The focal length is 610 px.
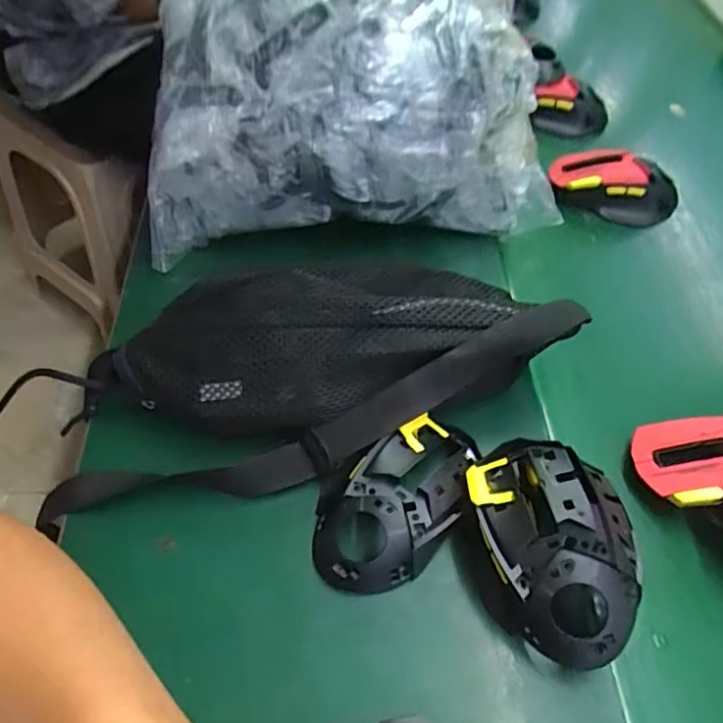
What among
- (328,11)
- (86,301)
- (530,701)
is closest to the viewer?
(530,701)

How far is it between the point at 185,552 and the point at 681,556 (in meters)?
0.29

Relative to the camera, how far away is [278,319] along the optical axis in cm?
35.5

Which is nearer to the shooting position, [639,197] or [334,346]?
[334,346]

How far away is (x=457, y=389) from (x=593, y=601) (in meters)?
0.13

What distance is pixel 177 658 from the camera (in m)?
0.31

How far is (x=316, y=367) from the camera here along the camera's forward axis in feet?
1.17

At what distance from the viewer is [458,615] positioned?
325mm

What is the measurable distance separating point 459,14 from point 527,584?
351mm

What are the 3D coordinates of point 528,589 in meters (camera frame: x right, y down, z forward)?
(0.083, 0.114, 0.300)

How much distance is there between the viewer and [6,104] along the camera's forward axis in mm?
981

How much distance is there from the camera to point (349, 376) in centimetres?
35.8

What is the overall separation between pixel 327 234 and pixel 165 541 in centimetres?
26.7

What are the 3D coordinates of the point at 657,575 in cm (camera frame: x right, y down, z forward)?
(16.9, 12.3, 34.5)

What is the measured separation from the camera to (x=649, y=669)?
32.1cm

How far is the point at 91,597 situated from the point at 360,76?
342mm

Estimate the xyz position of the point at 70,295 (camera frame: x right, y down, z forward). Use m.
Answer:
(-0.575, -0.129, 1.195)

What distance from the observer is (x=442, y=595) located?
1.081ft

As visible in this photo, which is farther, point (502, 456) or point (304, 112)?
point (304, 112)

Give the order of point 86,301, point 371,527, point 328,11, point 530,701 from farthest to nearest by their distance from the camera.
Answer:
point 86,301, point 328,11, point 371,527, point 530,701

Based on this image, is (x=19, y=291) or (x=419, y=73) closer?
(x=419, y=73)

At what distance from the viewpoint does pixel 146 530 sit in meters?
0.35

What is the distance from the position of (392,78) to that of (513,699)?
1.226 ft
